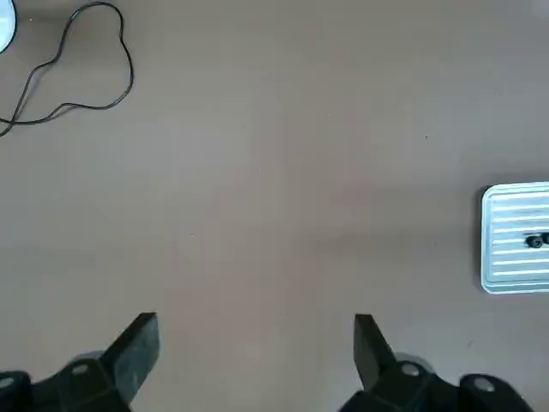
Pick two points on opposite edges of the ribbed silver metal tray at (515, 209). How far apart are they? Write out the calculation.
Actual size ≈ 19.6 cm
Opposite edges: (515, 184), (515, 292)
Apparent size = 292 − 184 = 108 px
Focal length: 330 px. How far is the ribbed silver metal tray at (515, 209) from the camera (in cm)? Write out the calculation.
Distance = focal length × actual size / apparent size = 330 × 19.6 / 108 = 59.9 cm
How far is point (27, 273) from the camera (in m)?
0.63
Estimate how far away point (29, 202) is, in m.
0.61
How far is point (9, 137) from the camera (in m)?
0.60
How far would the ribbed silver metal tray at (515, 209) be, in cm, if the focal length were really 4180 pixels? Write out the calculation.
Distance = focal length × actual size / apparent size = 4180 × 19.6 / 108 = 758.6 cm
